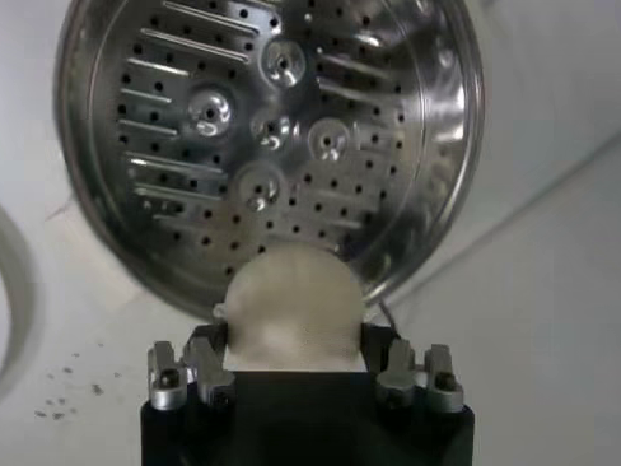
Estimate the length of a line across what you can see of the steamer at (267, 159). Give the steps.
Actual size: about 28.7 cm
Endpoints: (64, 159), (477, 159)
Size in the image = 477 - 64 = 413 px
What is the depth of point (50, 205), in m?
0.461
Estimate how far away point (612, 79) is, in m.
0.588
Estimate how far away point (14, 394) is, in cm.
49.2
